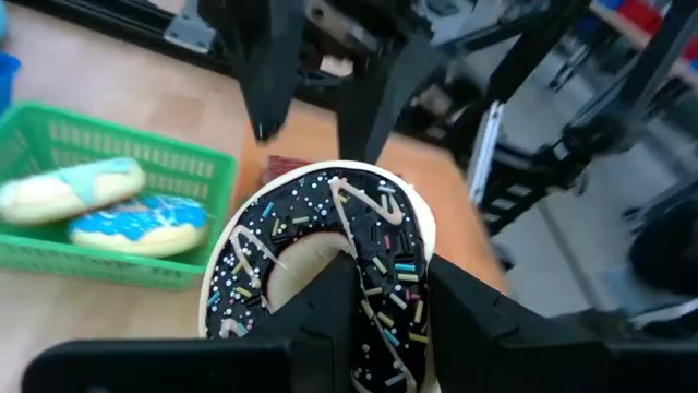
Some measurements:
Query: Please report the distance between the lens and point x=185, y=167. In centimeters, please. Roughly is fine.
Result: About 29 cm from the camera.
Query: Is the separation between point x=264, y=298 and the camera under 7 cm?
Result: Nope
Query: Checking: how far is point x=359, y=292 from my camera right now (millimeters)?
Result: 88 mm or so.
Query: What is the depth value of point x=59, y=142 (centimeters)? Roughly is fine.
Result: Approximately 27 cm.
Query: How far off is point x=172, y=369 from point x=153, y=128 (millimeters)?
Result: 376 mm or so.
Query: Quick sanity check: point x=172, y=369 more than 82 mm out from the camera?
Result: Nope
